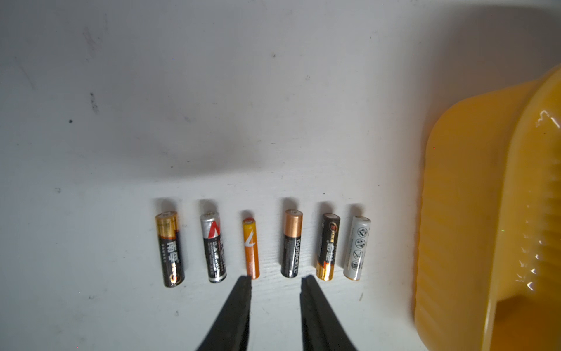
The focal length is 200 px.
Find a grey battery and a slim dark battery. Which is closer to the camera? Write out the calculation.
Grey battery: pixel (361, 222), depth ≈ 15.6 cm
Slim dark battery: pixel (166, 220), depth ≈ 13.4 cm
Comparison: 13.4 < 15.6
Closer: slim dark battery
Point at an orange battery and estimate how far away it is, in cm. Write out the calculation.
Position in the image: (250, 229)
Endpoints: (248, 217), (253, 278)
Size in pixels = √((253 - 248)² + (278 - 217)²) = 61 px
Real size ≈ 4.5 cm
Depth = focal length · real size / size in pixels = 200 · 4.5 / 61 = 14.8 cm
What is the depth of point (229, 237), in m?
0.154
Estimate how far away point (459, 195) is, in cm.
13.2
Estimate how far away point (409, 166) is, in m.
0.168
